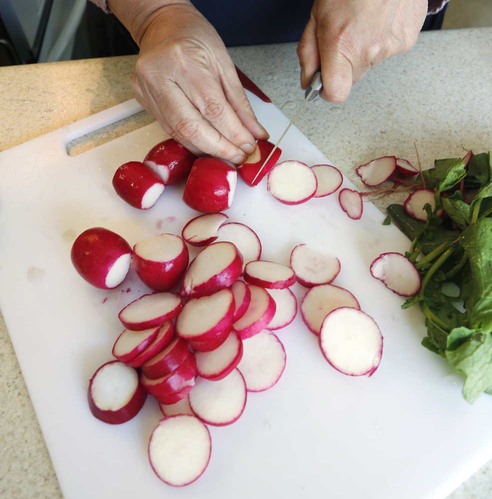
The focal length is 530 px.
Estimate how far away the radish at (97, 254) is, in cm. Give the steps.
Endpoints: (101, 227), (101, 288)
True size: about 3.9 cm
Size in pixels = 288 - 227 = 61 px
Distance = focal length * true size / size in pixels = 530 * 3.9 / 61 = 33.9 cm
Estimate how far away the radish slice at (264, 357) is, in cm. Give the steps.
Endpoints: (264, 329), (263, 390)
True size: about 3.8 cm
Size in pixels = sqrt((264 - 263)^2 + (390 - 329)^2) = 61 px
Distance = focal length * true size / size in pixels = 530 * 3.8 / 61 = 33.0 cm
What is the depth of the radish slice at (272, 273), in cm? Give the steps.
Endpoints: (244, 270), (295, 280)
True size: about 3.3 cm
Size in pixels = sqrt((295 - 244)^2 + (280 - 270)^2) = 52 px
Distance = focal length * true size / size in pixels = 530 * 3.3 / 52 = 33.6 cm
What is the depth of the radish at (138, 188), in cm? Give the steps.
Endpoints: (117, 169), (157, 199)
True size: about 3.5 cm
Size in pixels = sqrt((157 - 117)^2 + (199 - 169)^2) = 50 px
Distance = focal length * true size / size in pixels = 530 * 3.5 / 50 = 37.1 cm
